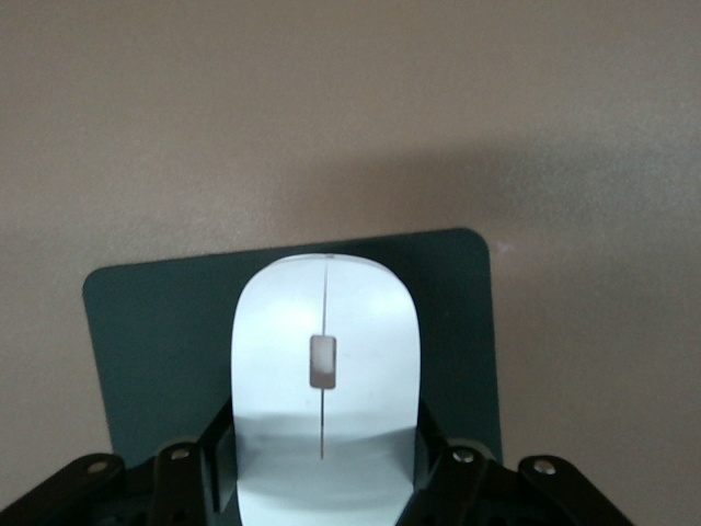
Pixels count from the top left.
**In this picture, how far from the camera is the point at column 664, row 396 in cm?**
About 17.1 cm.

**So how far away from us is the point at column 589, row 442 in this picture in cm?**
About 17.4 cm.

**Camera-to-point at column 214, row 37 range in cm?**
About 16.0 cm.

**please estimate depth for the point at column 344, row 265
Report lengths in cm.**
About 11.9 cm.

